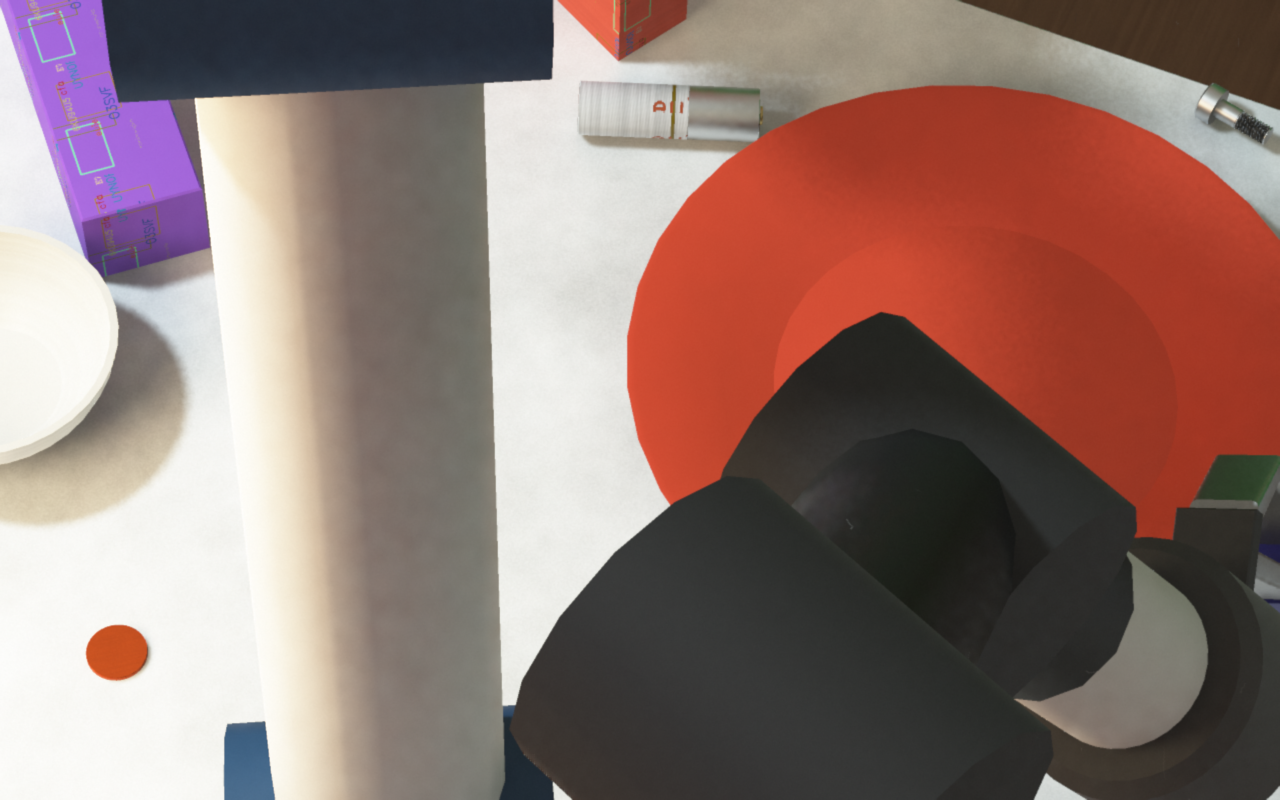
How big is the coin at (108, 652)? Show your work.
Real size ≈ 2.1 cm
Edges: (86, 652), (147, 652)
Size in the image = 147 − 86 = 61 px
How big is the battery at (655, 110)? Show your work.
Real size ≈ 7.1 cm
Edges: (578, 107), (762, 115)
Size in the image = √((762 − 578)² + (115 − 107)²) = 184 px
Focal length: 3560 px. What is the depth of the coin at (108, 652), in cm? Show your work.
Distance from the camera = focal length × real size / size in the image = 3560 × 2.1 / 61 = 122.6 cm
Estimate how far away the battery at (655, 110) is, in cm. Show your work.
Distance from the camera = focal length × real size / size in the image = 3560 × 7.1 / 184 = 137.4 cm
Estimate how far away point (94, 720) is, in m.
1.241
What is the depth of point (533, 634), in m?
1.263
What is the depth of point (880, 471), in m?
0.761
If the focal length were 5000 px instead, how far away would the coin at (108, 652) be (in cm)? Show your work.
Distance from the camera = focal length × real size / size in the image = 5000 × 2.1 / 61 = 172.1 cm
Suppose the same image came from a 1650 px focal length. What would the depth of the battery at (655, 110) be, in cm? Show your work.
Distance from the camera = focal length × real size / size in the image = 1650 × 7.1 / 184 = 63.7 cm
